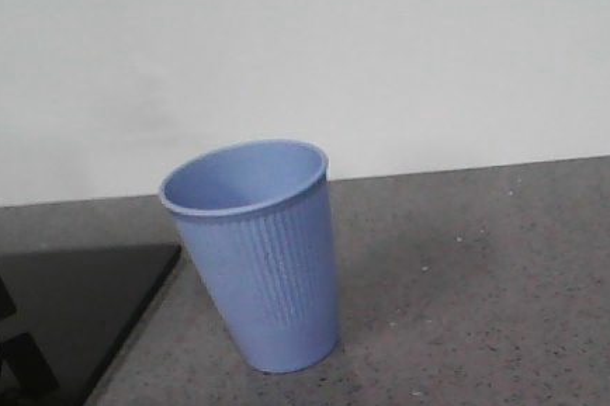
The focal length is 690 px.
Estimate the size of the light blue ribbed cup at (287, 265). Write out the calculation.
Physical size ≈ 12.2 cm
Edge pixels: (227, 146), (331, 350)
Size in the image = sqrt((331 - 227)^2 + (350 - 146)^2) = 229 px
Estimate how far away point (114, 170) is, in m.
0.587
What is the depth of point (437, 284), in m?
0.425
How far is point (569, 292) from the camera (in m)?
0.400
